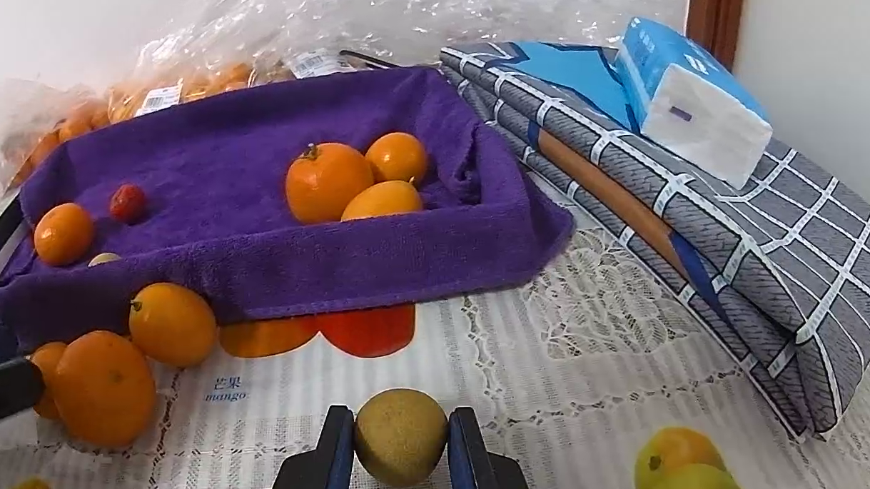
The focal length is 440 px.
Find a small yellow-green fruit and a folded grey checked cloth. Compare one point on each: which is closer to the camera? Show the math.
Small yellow-green fruit: pixel (402, 435), depth ≈ 10.8 cm
Folded grey checked cloth: pixel (749, 265), depth ≈ 13.0 cm
Depths: 10.8 < 13.0
Answer: small yellow-green fruit
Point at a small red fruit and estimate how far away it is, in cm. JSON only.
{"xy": [129, 200], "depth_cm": 22.1}
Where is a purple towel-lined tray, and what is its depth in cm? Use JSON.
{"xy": [278, 265], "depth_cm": 16.1}
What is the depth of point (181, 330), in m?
0.144
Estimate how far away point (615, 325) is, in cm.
16.7
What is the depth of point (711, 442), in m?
0.125
